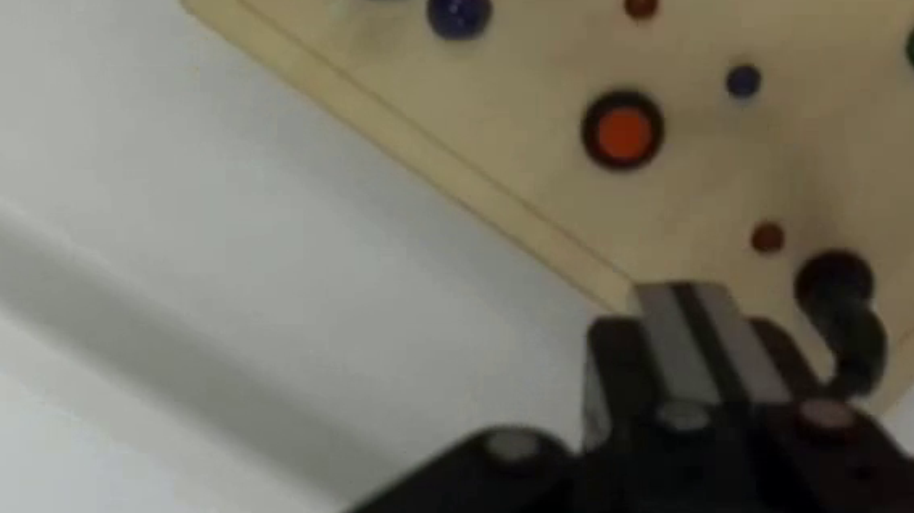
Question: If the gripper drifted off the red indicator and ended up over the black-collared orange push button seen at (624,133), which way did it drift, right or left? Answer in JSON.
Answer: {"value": "left"}

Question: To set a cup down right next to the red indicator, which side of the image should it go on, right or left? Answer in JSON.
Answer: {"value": "right"}

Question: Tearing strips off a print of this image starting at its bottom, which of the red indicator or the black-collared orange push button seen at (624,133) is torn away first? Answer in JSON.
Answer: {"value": "the red indicator"}

